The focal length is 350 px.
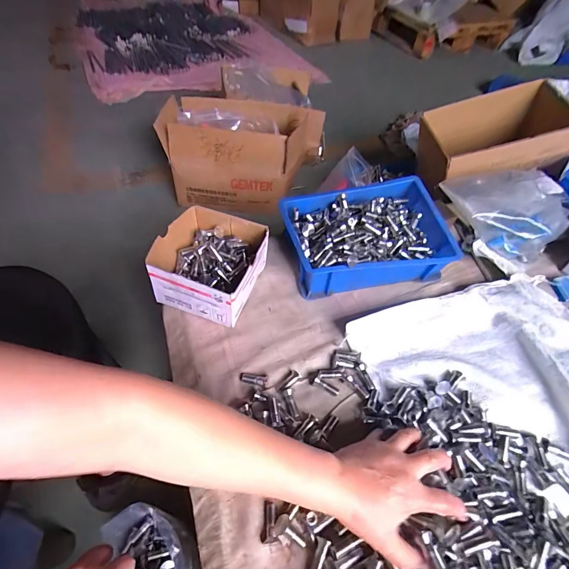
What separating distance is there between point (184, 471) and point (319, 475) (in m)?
0.121

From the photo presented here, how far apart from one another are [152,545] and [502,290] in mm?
663

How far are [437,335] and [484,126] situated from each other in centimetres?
77.7

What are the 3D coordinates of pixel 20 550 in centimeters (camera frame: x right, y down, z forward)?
(-32.6, 32.8, 43.0)

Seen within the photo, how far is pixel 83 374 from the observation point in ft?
0.753

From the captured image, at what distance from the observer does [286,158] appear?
1.036m

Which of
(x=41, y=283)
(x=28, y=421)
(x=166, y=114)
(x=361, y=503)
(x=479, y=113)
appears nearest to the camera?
(x=28, y=421)

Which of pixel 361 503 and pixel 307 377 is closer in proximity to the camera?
pixel 361 503

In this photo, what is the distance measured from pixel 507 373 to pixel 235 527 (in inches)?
16.07

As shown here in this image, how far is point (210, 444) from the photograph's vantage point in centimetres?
26.4

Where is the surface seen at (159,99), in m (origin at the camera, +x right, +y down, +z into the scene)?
(-0.620, -0.919, 1.727)

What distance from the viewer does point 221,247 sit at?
21.76 inches

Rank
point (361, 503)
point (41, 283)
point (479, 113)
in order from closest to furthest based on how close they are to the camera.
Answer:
point (361, 503), point (41, 283), point (479, 113)

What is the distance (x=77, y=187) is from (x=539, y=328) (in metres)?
1.561

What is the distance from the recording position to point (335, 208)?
60.0 centimetres

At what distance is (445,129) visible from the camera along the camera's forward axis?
0.999 meters

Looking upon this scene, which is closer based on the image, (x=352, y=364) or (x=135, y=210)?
(x=352, y=364)

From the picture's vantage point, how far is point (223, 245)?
555mm

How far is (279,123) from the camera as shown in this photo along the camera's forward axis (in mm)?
1195

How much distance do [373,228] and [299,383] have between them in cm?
27.1

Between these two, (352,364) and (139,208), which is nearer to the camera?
(352,364)

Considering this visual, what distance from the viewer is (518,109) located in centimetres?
96.1

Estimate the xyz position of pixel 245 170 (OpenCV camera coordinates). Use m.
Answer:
(-0.116, -0.345, 1.048)
